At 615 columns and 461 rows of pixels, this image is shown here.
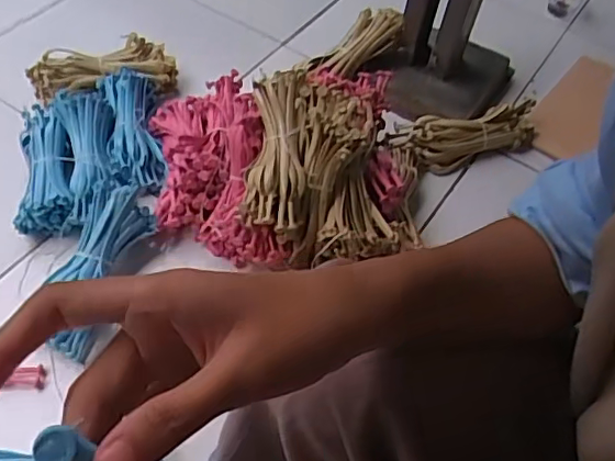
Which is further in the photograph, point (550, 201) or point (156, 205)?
point (156, 205)

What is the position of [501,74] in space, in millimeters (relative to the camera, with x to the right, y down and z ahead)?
(313, -253, 992)

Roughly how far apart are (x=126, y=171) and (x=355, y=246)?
32.6 cm

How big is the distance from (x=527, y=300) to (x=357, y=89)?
56.9cm

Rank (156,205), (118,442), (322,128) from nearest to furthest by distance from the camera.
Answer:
(118,442) → (322,128) → (156,205)

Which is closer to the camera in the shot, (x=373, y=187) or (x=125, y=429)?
(x=125, y=429)

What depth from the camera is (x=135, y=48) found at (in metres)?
0.95

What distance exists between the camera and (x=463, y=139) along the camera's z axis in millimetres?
901

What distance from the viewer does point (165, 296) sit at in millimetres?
207

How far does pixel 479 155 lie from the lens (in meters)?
0.92

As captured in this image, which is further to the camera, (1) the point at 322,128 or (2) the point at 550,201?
(1) the point at 322,128

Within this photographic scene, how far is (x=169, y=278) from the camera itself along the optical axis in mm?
216

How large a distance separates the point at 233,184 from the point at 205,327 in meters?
0.57

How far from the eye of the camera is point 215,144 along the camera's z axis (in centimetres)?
79.5

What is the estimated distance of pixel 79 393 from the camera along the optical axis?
0.21 metres

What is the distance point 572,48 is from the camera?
1.08m

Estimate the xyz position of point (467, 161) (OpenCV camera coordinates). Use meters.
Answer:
(0.239, -0.103, 0.919)

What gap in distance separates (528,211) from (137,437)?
255 mm

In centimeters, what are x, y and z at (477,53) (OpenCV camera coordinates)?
(27.3, -28.5, 98.7)

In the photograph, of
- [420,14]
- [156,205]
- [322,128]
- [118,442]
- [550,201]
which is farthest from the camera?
[420,14]

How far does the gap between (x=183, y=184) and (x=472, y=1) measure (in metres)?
0.50

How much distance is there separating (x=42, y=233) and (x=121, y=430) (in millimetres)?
665

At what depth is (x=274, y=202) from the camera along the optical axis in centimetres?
71.1
